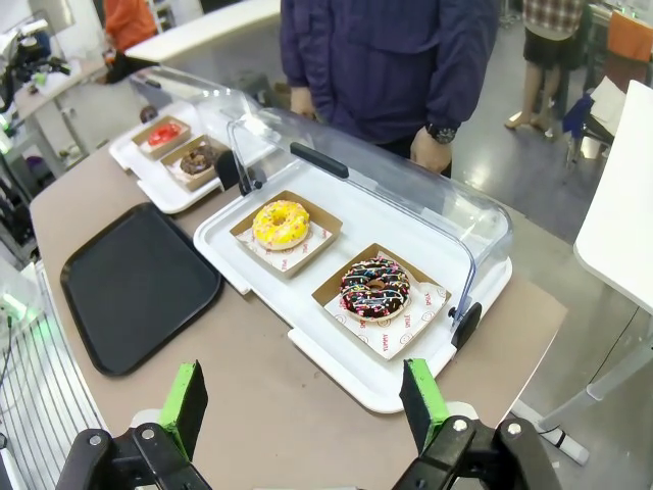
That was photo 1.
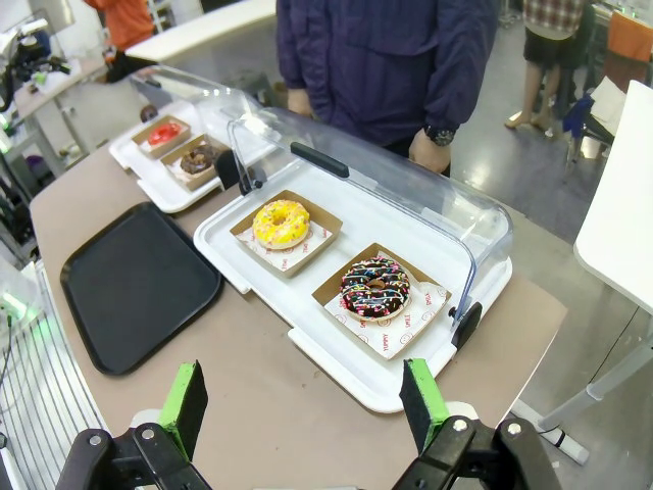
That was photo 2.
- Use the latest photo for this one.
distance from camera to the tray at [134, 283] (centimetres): 59.1
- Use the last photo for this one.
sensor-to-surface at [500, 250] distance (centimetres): 36.4
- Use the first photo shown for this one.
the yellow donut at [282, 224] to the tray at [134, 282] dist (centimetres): 28.8
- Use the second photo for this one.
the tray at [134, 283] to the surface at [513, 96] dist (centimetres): 306.6
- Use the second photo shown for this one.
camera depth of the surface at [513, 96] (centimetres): 259.2
